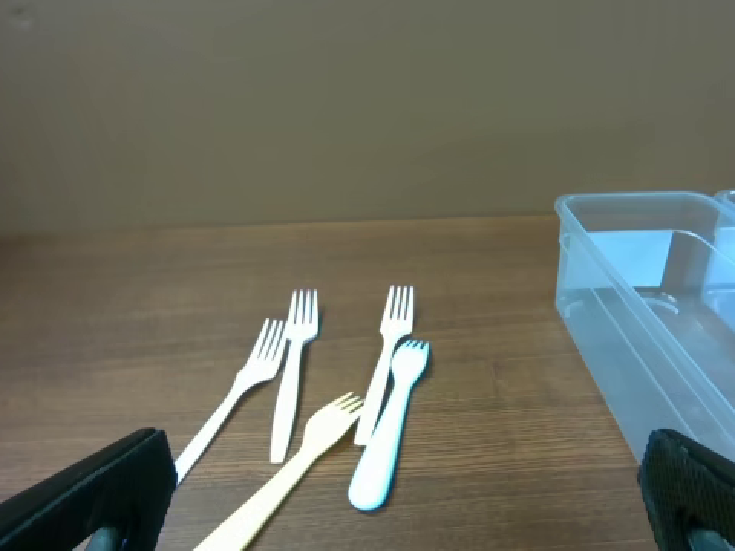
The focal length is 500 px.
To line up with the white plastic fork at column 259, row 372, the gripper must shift left.
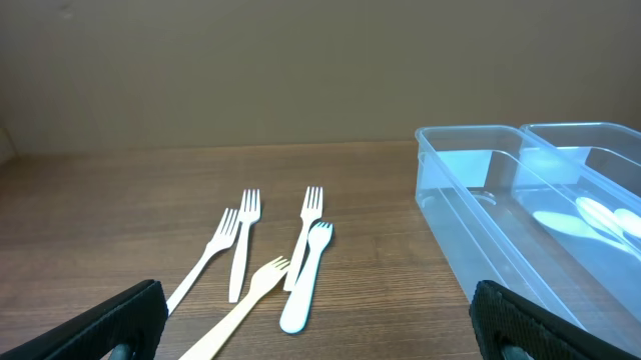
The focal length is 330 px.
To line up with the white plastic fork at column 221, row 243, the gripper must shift left.
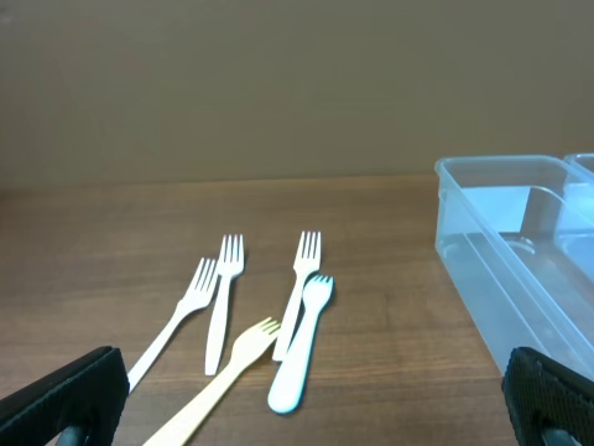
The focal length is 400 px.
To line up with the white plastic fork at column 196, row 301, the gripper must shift left.
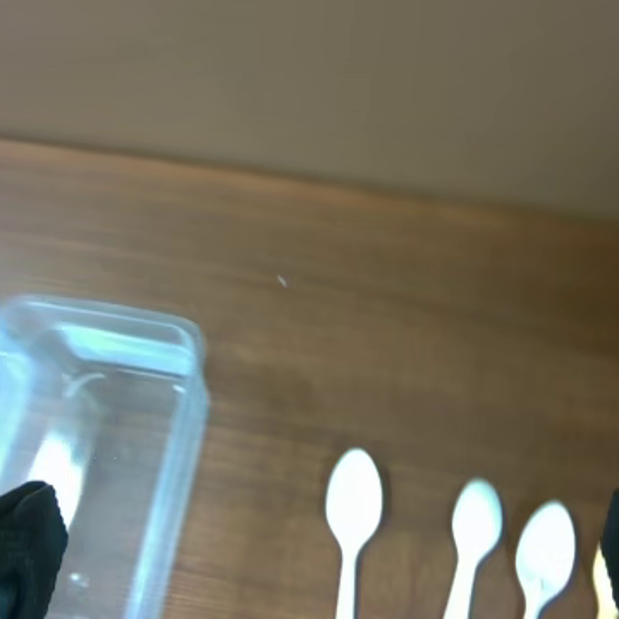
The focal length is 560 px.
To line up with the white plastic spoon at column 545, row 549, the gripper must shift right.
